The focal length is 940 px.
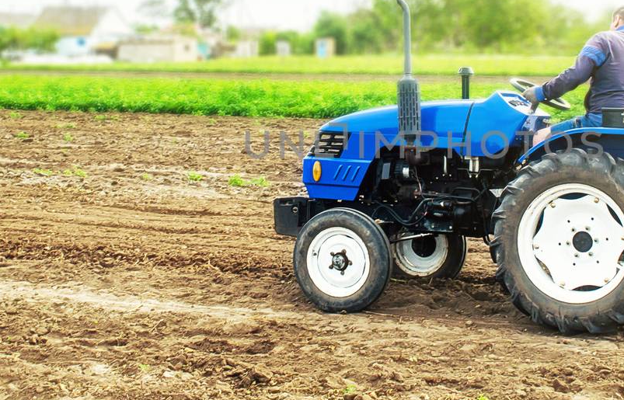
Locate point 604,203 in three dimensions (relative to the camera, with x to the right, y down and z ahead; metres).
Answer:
(1.58, 0.02, 4.98)

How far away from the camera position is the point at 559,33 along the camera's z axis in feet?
238

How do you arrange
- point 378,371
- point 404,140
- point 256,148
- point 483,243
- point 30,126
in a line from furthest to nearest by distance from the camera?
point 30,126
point 256,148
point 483,243
point 404,140
point 378,371

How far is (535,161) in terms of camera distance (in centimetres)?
510

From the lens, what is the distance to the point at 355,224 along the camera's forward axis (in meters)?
5.68

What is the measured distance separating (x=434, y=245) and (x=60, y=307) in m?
2.45

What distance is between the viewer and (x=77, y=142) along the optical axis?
1423 centimetres

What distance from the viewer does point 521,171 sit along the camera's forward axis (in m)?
5.17

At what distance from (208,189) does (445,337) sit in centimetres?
561

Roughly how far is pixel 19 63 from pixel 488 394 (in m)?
66.1

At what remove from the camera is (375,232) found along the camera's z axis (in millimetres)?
5646

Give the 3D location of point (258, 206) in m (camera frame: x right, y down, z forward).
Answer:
(-0.52, 0.06, 9.51)

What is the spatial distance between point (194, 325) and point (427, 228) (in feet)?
4.97

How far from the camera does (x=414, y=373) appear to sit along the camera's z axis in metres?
4.69

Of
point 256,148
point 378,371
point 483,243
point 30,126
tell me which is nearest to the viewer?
point 378,371

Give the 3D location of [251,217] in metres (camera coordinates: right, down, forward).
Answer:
(-0.56, 0.16, 9.00)

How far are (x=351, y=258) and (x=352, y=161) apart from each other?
613mm

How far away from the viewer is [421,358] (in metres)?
4.89

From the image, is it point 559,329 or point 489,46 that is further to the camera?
point 489,46

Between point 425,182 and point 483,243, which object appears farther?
point 483,243

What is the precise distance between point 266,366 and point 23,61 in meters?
74.8

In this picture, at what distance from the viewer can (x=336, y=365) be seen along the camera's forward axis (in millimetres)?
4848

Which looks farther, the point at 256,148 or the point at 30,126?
the point at 30,126
